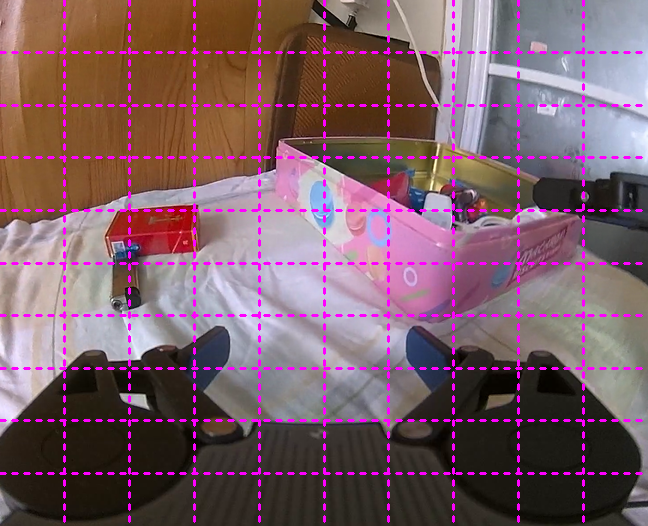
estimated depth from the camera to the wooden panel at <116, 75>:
307mm
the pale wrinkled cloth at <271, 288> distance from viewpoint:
243mm
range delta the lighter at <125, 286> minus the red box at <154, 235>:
-54mm
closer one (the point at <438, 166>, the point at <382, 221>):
the point at <382, 221>
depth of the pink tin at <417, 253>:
214mm
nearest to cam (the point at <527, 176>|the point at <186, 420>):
the point at <186, 420>
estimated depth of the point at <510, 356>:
192mm
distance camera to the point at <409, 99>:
560mm
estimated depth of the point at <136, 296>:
208mm
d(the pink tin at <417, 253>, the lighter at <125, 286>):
210mm
